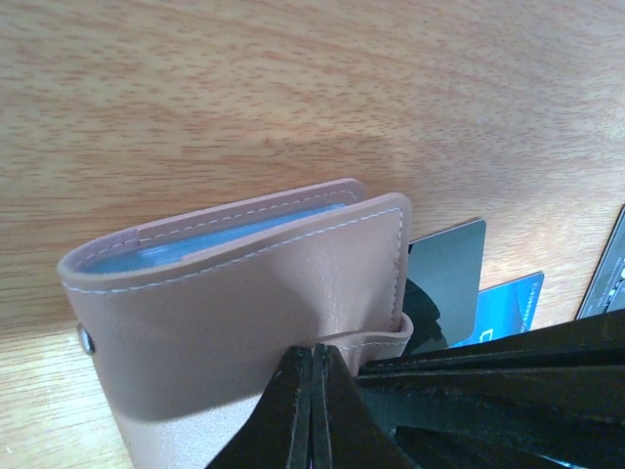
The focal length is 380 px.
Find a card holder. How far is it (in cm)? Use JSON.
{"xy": [191, 303], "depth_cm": 7.8}
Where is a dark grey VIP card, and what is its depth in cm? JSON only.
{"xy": [604, 297], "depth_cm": 20.4}
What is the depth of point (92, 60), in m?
0.07
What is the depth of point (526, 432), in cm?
6.9
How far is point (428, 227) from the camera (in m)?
0.13
